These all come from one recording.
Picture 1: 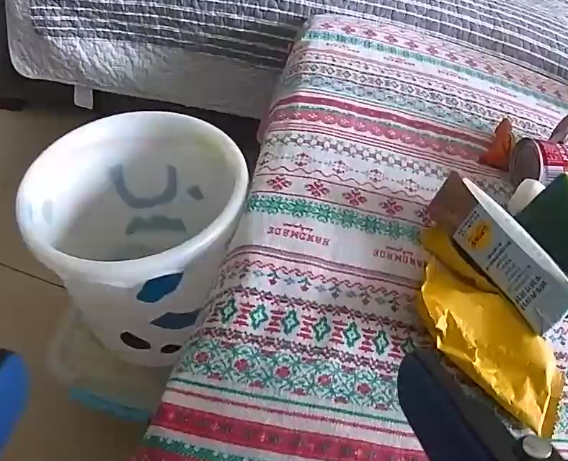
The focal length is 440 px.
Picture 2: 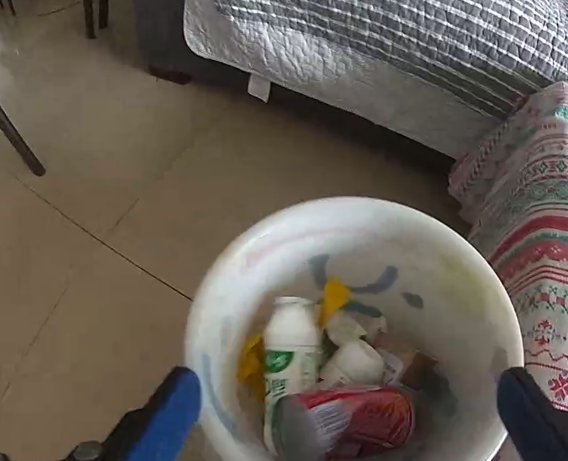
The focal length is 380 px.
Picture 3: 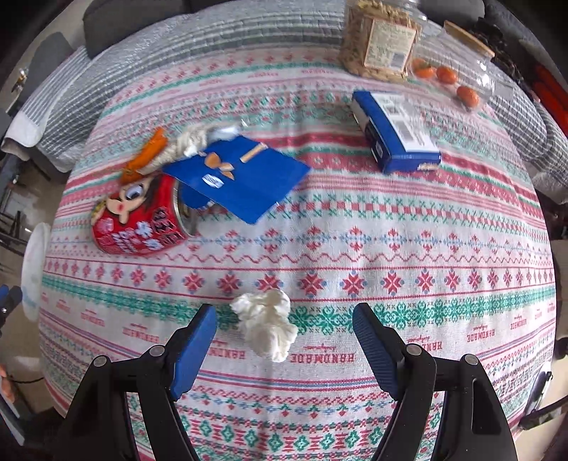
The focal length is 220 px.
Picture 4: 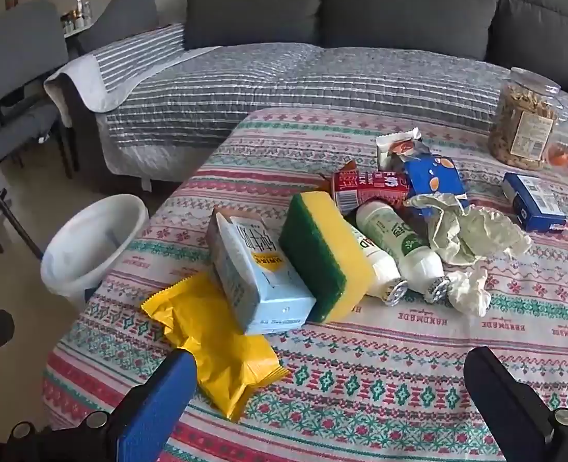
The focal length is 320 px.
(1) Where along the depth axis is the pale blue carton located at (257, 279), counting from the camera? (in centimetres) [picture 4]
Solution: About 21.7 centimetres.
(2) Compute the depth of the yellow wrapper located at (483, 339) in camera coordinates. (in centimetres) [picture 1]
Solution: That's 23.7 centimetres.
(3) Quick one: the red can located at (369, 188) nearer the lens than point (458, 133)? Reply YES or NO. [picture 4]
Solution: YES
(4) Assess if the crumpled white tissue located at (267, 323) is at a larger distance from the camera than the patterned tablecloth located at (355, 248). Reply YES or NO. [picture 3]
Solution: NO
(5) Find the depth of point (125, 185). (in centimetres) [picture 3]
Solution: Maybe 18.3 centimetres.
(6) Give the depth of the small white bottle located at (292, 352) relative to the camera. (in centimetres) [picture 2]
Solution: Looks like 24.6 centimetres.
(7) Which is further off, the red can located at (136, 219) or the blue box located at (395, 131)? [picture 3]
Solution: That's the blue box.
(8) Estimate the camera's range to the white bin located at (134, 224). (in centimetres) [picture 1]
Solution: Looks like 46.3 centimetres.
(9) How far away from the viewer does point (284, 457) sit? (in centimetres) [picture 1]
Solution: Its depth is about 18.8 centimetres.
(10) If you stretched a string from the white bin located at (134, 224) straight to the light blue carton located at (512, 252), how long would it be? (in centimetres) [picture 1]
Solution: It comes to 37.3 centimetres.
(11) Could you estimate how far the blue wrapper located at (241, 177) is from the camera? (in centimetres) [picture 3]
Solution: I'd say 13.7 centimetres.
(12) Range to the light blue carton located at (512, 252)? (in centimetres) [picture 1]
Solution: About 24.7 centimetres from the camera.
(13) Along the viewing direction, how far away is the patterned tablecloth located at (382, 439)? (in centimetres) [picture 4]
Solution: Roughly 16.0 centimetres.
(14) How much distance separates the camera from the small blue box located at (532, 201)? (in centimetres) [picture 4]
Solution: Around 28.8 centimetres.
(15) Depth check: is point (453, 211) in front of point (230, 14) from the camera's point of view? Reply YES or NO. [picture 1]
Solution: YES
